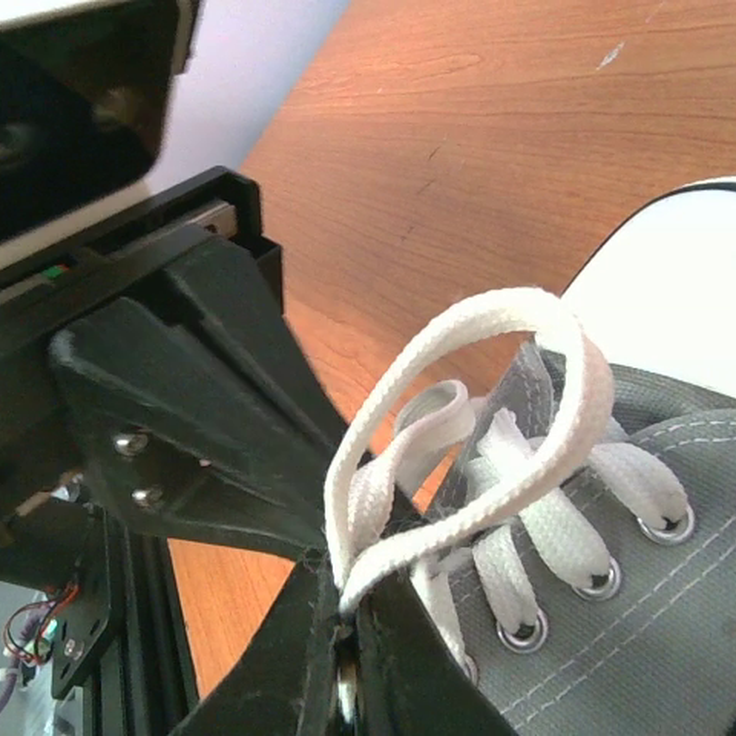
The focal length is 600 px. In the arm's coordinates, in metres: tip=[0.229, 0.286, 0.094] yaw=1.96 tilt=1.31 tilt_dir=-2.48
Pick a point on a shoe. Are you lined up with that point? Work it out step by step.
Shoe: pixel (620, 558)
Going straight down, the gripper lands at: (474, 632)
Gap right in the picture ≈ 0.028 m
Gap up in the picture ≈ 0.008 m
Picture right, in the arm's axes = (cos(yaw), sin(yaw)) = (cos(1.96), sin(1.96)) = (-0.379, 0.925)
Picture up, in the arm's axes = (-sin(yaw), cos(yaw)) = (-0.925, -0.379)
Move = gap right · picture right + gap up · picture up = 0.028 · (-0.379, 0.925) + 0.008 · (-0.925, -0.379) = (-0.018, 0.023) m
Target = tip + move = (0.229, 0.286) + (-0.018, 0.023) = (0.211, 0.309) m
Distance to move = √((-0.018)² + 0.023²) = 0.029 m
Lined up (within 0.02 m)? 0.029 ≥ 0.02, so no
